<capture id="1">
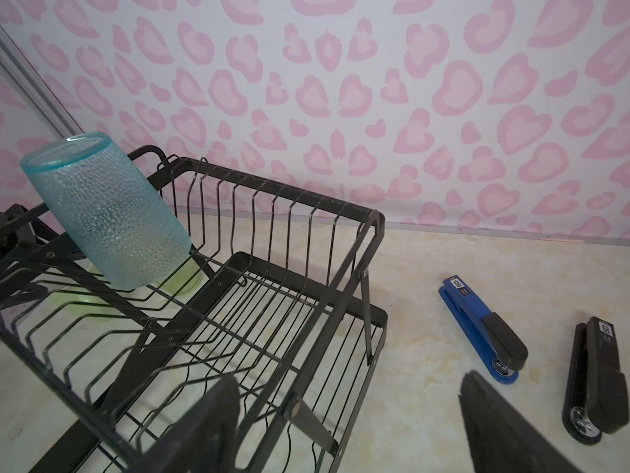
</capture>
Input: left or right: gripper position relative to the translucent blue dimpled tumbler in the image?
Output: right
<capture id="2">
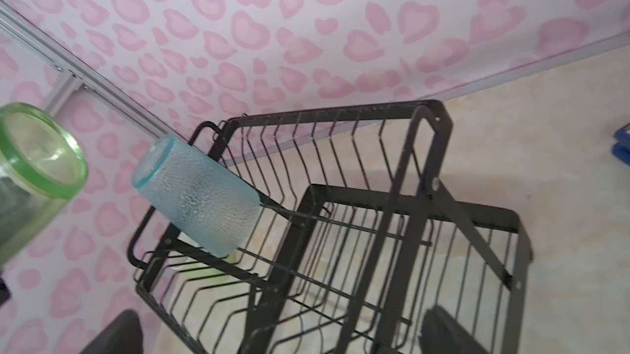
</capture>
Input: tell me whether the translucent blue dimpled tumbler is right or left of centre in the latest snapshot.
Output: left
